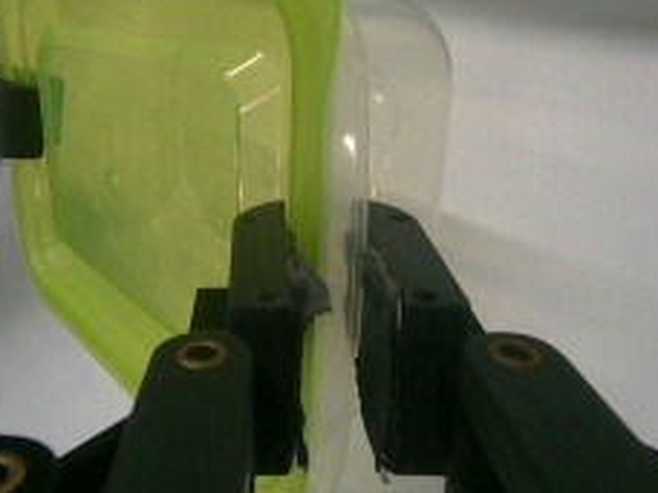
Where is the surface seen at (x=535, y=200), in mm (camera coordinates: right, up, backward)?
(57, 13, -180)

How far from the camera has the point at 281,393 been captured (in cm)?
7.6

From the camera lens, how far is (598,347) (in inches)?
6.20

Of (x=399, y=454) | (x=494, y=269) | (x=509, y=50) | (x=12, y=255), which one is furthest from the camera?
(x=12, y=255)

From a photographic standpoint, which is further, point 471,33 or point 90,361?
point 90,361

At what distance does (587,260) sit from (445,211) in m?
0.043

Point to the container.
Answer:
(163, 102)

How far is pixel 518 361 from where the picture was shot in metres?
0.073

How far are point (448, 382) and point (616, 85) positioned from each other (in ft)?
0.442

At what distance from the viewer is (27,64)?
7.86 inches

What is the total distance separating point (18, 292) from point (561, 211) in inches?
9.93

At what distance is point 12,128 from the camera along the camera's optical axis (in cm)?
18.8

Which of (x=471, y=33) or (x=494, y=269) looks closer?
(x=494, y=269)

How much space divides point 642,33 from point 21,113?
0.187m

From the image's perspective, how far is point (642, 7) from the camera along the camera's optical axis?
0.605 feet

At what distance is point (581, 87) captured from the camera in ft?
0.607

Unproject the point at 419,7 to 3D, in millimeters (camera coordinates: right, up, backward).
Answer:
(33, 88, -230)

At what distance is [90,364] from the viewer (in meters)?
0.252
